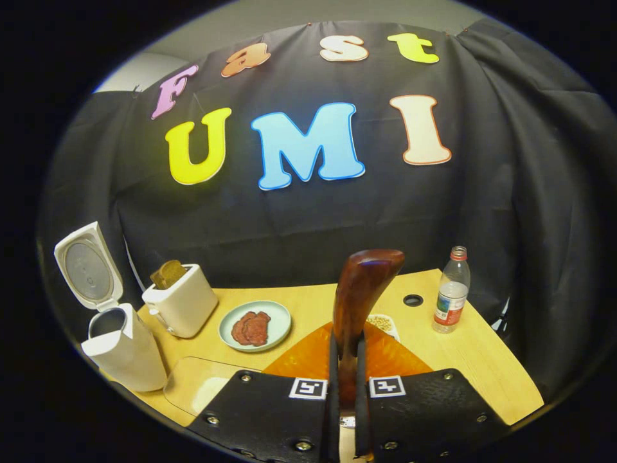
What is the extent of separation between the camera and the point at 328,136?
607 mm

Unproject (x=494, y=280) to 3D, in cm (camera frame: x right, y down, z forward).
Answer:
(69.5, 21.5, 52.3)

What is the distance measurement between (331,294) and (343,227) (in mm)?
252

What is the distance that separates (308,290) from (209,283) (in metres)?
0.50

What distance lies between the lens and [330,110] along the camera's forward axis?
582 mm

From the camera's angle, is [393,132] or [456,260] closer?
[456,260]

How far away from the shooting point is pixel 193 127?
666mm

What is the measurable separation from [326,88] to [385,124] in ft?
0.87

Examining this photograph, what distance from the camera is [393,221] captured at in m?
0.64

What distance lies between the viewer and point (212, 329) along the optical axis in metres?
0.48

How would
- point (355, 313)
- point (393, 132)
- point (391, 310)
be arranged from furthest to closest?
point (393, 132), point (391, 310), point (355, 313)

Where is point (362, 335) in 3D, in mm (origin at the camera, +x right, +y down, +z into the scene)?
(29, 70, 104)

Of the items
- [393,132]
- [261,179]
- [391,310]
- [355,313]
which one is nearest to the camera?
[355,313]

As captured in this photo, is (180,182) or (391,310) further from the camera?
(180,182)

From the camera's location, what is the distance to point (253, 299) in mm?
629

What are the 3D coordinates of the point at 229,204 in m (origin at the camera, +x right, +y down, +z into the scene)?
(-0.297, -0.112, 0.727)

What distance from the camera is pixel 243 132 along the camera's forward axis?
0.65 m

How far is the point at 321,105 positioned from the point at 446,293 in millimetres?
722

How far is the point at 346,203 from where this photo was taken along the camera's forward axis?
2.143ft

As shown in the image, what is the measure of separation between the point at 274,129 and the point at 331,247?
511mm

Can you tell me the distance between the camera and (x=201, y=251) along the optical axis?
804 millimetres

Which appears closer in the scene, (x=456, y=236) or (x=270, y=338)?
(x=270, y=338)

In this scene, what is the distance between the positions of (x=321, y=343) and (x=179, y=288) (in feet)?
1.64
